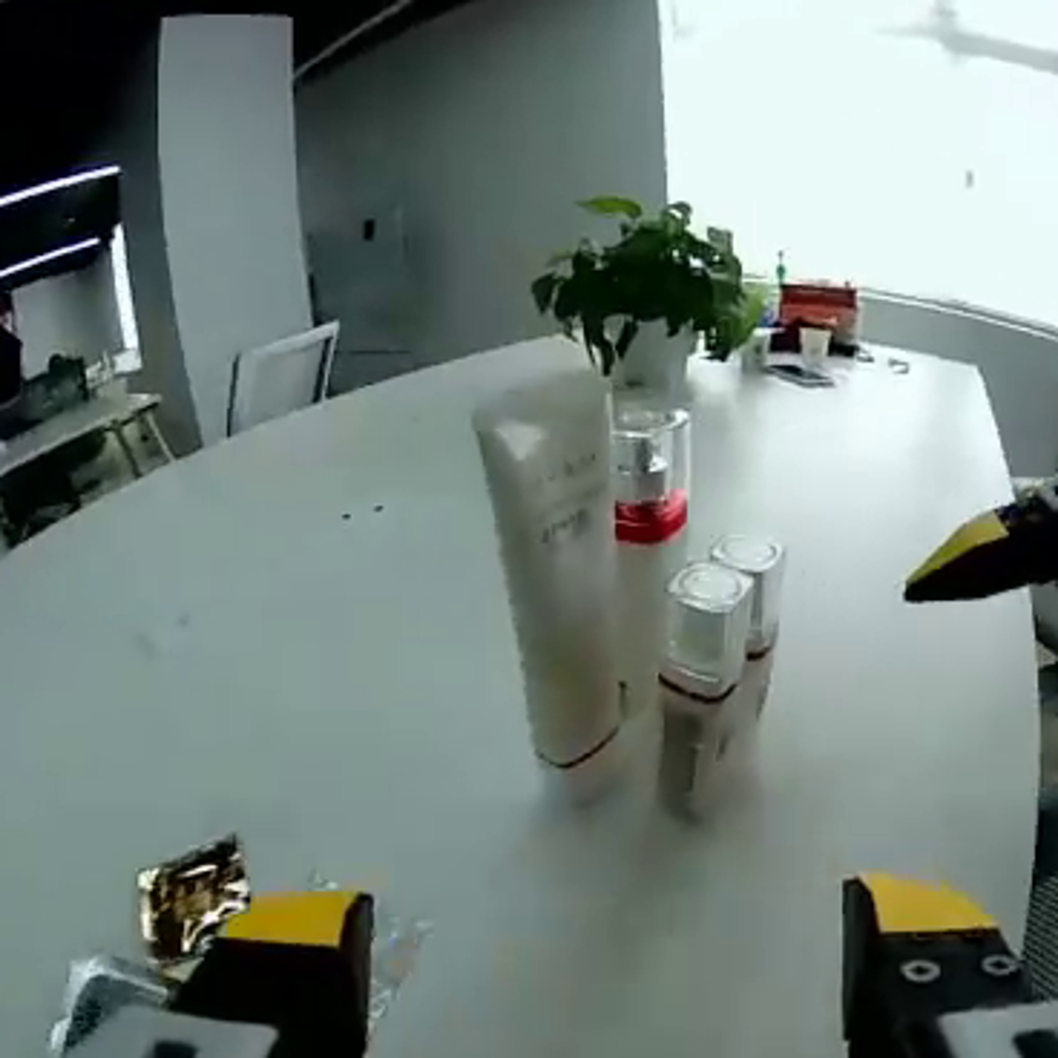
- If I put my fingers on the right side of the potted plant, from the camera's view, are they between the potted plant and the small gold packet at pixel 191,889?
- no
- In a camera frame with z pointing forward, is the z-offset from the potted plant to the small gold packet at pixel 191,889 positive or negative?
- negative
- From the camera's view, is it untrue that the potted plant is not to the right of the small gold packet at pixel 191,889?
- yes
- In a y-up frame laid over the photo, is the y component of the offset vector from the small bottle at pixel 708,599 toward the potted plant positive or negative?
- positive
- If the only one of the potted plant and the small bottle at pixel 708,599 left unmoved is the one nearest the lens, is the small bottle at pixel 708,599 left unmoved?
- yes
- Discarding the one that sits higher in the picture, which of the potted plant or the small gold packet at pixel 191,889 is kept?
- the small gold packet
